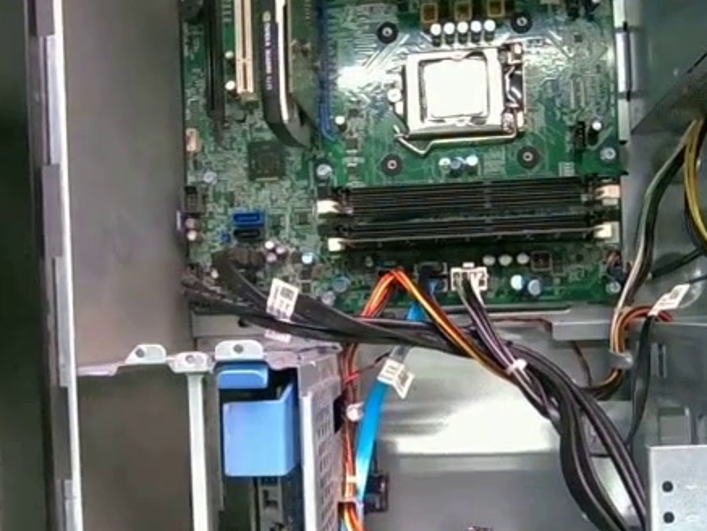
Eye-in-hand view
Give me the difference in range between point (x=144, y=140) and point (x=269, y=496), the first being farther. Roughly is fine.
about 11 cm
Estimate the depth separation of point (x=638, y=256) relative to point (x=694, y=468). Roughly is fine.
about 14 cm
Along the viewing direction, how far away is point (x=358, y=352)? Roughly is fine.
about 33 cm
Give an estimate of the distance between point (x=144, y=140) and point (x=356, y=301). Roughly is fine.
about 14 cm
